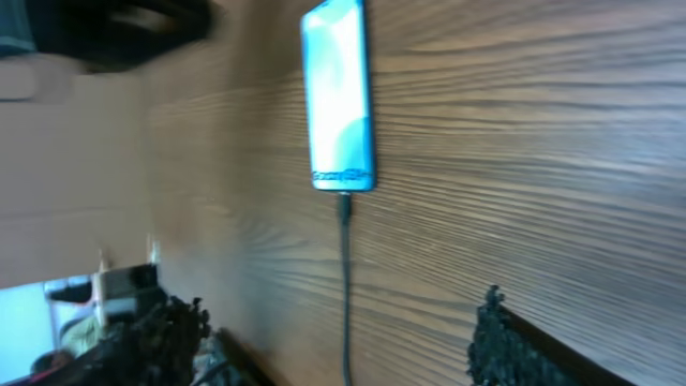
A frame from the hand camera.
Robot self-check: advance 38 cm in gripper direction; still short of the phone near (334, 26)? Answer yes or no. No
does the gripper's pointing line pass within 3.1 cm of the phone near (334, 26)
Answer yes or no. No
